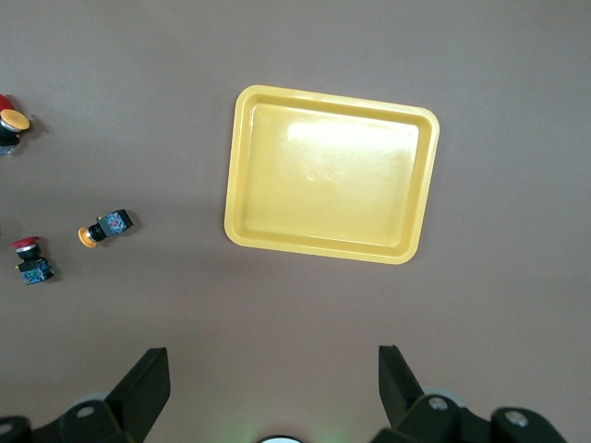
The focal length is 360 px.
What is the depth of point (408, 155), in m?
0.61
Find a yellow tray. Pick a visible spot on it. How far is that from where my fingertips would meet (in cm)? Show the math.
Where the fingertips would meet: at (274, 353), depth: about 16.4 cm
Yellow tray: at (319, 247), depth: about 61.2 cm
Ahead = object depth - fingertip depth = 61.2 - 16.4 = 44.8 cm
Right of the fingertips: about 4.7 cm
Down from the fingertips: about -1.7 cm
Straight-line distance = sqrt(ahead^2 + right^2 + down^2) = sqrt(44.8^2 + 4.7^2 + (-1.7)^2) = 45.1 cm
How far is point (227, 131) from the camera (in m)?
0.60
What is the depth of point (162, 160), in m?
0.61
